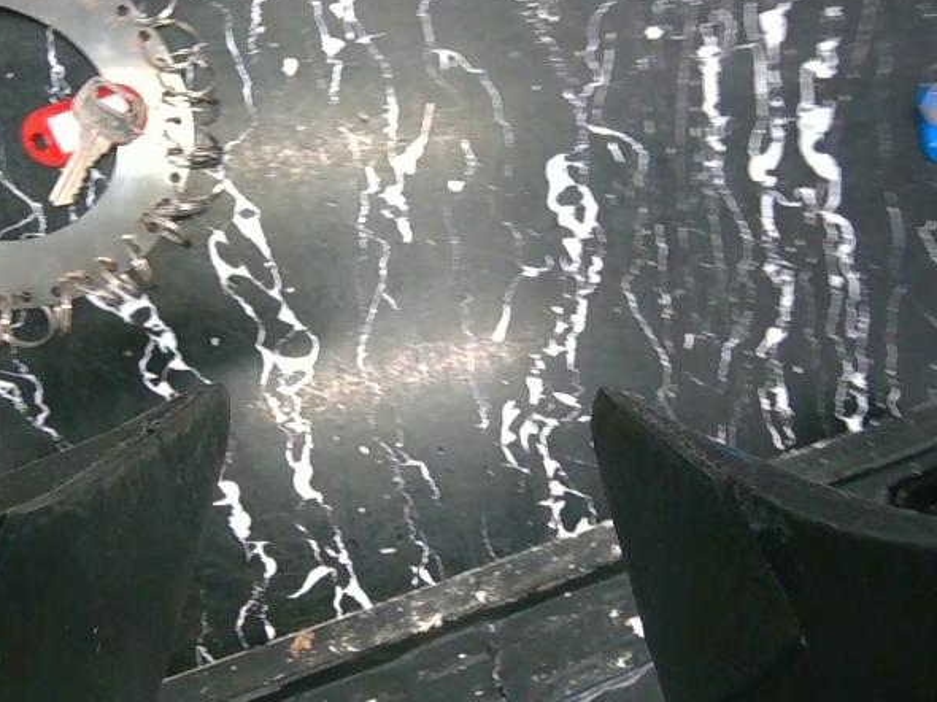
Q1. how far till the fingertips are even with the red key
I need it in mm. Return JSON.
A1. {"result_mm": 128}

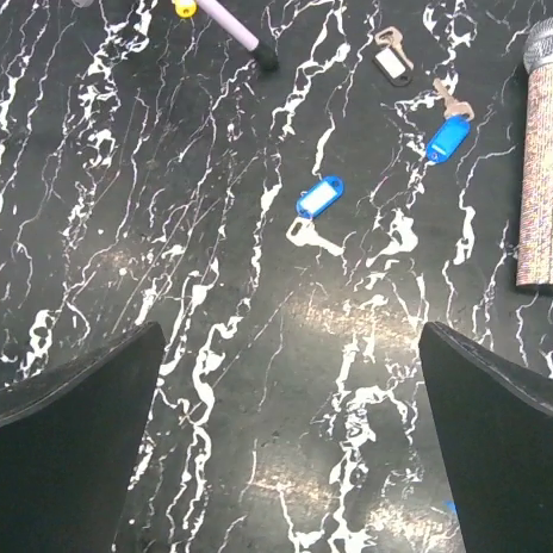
Q2. how far till the fingertips are even with the glittery tube
I need it in mm. Return JSON.
A2. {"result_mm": 206}

